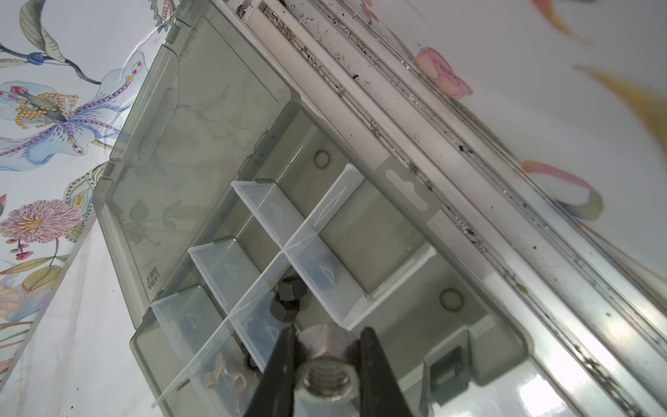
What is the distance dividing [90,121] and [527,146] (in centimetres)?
47.0

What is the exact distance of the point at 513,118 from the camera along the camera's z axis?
145mm

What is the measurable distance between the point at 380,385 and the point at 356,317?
9.9cm

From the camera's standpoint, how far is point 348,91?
23.5 cm

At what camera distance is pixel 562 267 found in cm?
21.1

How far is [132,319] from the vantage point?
0.962 ft

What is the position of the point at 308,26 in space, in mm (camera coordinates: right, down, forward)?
(-28, -184, 274)

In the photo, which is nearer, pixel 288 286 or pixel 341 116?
pixel 288 286

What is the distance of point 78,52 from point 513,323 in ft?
1.443

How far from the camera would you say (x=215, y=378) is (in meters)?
0.239

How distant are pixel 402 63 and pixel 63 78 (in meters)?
0.365

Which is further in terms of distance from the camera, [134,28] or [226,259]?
[134,28]

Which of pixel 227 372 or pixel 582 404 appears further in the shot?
pixel 227 372

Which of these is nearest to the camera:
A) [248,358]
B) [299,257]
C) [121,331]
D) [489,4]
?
[489,4]

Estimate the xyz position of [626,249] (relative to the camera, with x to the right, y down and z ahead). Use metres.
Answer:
(0.176, 0.023, 0.166)

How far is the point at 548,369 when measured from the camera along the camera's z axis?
0.632ft

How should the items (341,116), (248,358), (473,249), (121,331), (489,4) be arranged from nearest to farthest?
(489,4)
(473,249)
(341,116)
(248,358)
(121,331)

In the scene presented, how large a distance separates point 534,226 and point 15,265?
69.7 centimetres

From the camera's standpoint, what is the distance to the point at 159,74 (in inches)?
11.42

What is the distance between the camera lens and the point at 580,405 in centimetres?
18.6

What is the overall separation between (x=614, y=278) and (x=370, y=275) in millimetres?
174

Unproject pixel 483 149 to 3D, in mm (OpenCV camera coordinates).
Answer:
(127, -47, 226)

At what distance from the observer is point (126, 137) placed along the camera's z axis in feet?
1.038
